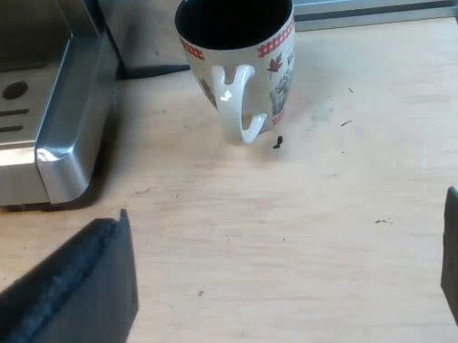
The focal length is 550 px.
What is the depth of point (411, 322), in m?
0.330
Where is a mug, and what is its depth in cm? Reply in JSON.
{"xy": [246, 62], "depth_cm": 36.2}
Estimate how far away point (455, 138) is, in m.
0.421
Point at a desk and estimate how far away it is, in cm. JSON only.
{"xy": [368, 181], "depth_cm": 40.3}
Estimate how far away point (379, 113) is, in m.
0.447
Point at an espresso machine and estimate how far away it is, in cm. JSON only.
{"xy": [61, 135], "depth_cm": 38.2}
